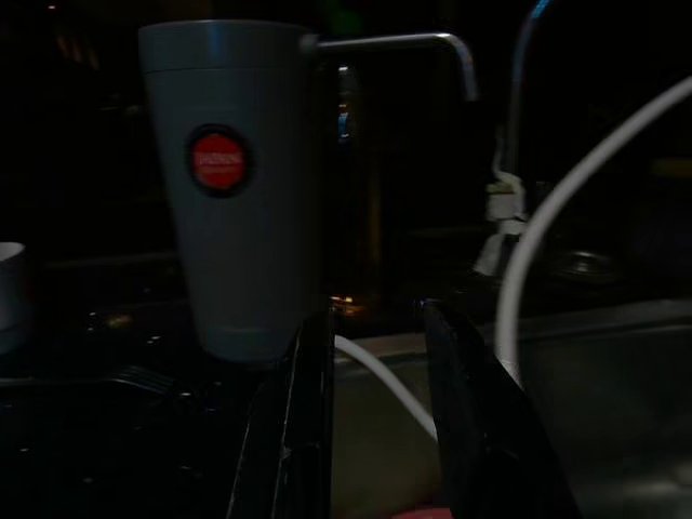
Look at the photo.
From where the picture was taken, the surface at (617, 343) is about 42cm away.
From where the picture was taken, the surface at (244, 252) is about 31cm away.
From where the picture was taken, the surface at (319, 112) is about 32cm away.
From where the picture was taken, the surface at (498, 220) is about 43cm away.
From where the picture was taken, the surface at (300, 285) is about 34cm away.
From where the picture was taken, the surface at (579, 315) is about 43cm away.
